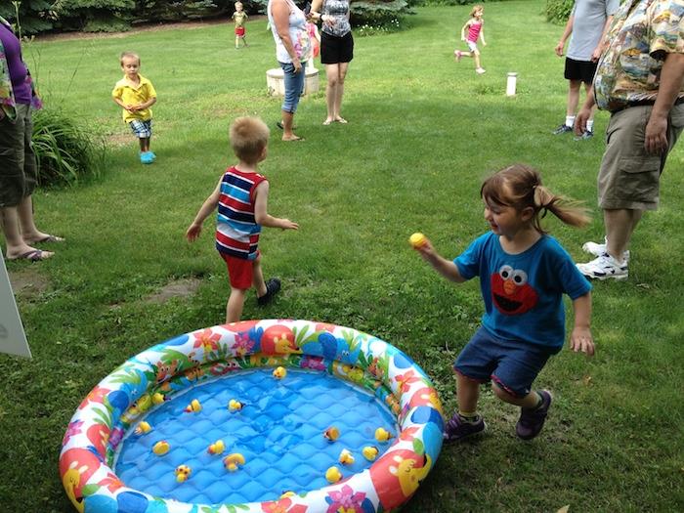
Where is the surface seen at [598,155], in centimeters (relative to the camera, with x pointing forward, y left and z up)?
(696, -276, 108)

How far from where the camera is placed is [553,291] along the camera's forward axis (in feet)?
8.64

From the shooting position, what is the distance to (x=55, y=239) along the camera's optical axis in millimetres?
5293

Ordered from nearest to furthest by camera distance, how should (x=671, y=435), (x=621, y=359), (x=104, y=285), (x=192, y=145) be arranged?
(x=671, y=435) → (x=621, y=359) → (x=104, y=285) → (x=192, y=145)

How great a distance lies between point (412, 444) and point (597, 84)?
265 centimetres

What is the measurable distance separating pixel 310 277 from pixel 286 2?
162 inches

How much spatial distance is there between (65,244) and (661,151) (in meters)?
4.39

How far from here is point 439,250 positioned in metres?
4.94

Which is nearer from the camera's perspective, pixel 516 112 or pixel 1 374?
pixel 1 374

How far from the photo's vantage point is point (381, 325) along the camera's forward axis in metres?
4.00

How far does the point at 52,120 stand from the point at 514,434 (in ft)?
19.2

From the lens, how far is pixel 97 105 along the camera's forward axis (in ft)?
33.9

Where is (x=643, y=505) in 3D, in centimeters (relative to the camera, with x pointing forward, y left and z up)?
(263, -122, -101)

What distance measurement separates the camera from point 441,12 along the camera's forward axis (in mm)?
22406

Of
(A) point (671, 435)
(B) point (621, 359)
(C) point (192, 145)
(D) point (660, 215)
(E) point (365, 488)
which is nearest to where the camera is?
(E) point (365, 488)

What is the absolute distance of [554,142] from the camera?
750cm

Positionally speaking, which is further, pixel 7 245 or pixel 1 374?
pixel 7 245

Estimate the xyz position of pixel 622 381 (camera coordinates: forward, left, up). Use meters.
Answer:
(3.39, -1.47, -0.65)

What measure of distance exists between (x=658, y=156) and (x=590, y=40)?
384 centimetres

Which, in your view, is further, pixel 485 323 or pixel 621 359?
pixel 621 359

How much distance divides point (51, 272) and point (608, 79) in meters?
4.03

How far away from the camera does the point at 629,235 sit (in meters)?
4.37

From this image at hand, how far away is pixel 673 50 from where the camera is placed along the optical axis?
350 cm
